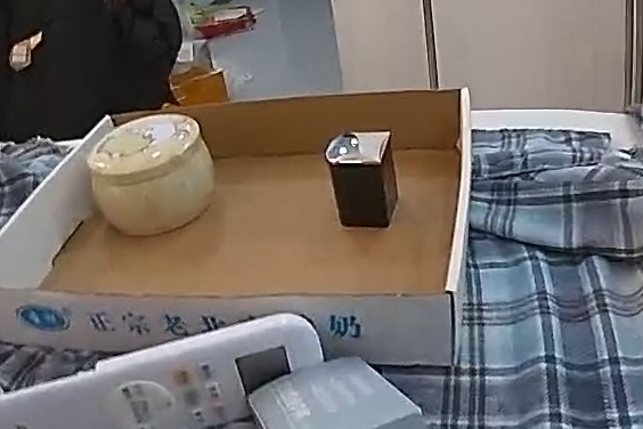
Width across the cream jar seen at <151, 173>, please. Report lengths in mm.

72 millimetres

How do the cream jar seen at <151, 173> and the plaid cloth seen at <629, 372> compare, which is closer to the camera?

The plaid cloth

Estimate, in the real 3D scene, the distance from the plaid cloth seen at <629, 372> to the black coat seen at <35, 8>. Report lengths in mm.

1527 millimetres

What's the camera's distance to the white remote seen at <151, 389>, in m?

0.259 metres

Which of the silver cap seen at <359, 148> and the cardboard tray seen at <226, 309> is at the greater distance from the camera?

The silver cap

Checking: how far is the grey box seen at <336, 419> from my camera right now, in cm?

22.7 centimetres

